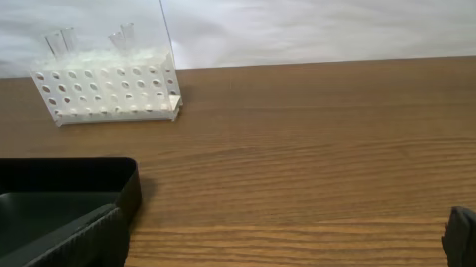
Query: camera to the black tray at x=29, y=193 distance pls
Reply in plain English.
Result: It's roughly 0.35 m from the lens.
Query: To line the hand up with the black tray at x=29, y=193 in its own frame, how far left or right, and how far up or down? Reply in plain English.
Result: Move the gripper 0.28 m to the left and 0.16 m down.
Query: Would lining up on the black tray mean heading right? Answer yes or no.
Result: no
